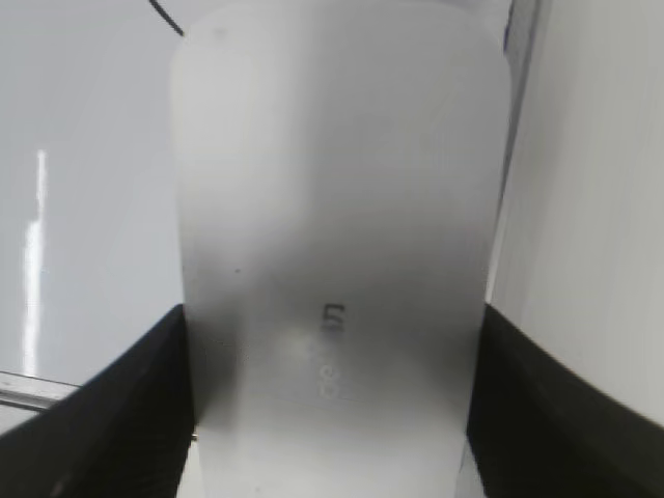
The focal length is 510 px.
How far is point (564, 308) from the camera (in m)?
0.28
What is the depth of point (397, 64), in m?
0.09
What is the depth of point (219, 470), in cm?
11.8
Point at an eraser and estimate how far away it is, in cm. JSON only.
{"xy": [332, 206], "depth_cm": 9.7}
